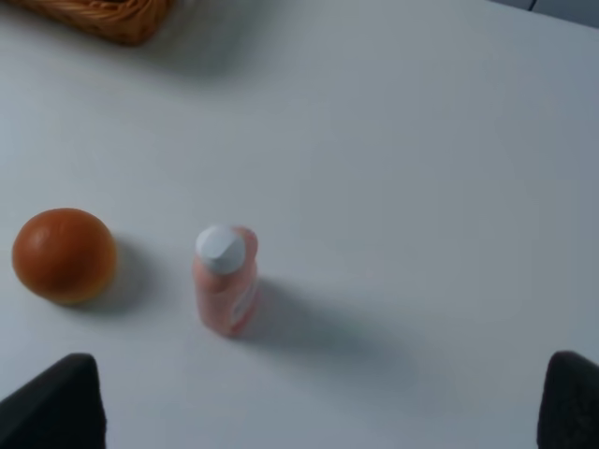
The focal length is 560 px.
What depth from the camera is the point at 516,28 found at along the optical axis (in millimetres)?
566

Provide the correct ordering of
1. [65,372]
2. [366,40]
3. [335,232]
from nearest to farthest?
1. [65,372]
2. [335,232]
3. [366,40]

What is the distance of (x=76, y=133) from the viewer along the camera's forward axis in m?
0.464

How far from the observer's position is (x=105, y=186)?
1.455 feet

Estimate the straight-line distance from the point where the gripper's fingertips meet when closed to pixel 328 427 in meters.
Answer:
0.272

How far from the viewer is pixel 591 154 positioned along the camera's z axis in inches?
19.69

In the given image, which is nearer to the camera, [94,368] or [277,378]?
[94,368]

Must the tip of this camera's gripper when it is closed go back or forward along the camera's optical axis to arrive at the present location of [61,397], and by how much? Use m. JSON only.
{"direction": "back", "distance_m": 0.020}

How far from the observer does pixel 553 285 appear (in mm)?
436

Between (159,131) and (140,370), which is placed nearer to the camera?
(140,370)

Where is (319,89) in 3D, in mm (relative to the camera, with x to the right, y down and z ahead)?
(20, -125, 509)

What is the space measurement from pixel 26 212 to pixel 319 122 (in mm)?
245

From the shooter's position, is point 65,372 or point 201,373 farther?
point 201,373

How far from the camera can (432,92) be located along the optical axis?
1.701ft

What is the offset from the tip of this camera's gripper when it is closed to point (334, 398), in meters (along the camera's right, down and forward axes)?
(0.020, 0.084, 0.261)

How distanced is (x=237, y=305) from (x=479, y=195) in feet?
0.773

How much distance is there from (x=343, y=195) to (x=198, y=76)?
0.562 feet

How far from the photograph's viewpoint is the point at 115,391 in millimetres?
372

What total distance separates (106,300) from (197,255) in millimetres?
124

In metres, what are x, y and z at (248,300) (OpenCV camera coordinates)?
(-0.032, 0.047, 0.367)

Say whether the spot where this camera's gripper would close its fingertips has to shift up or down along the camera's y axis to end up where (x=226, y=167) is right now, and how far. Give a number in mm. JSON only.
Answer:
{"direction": "up", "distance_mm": 80}

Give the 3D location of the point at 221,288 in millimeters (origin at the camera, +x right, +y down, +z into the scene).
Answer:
(-43, 35, 322)

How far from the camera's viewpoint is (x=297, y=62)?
0.522 meters

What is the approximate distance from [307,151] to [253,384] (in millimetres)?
199

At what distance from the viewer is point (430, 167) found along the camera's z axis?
18.85 inches

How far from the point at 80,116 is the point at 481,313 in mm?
357

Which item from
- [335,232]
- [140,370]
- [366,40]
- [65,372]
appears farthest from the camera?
[366,40]
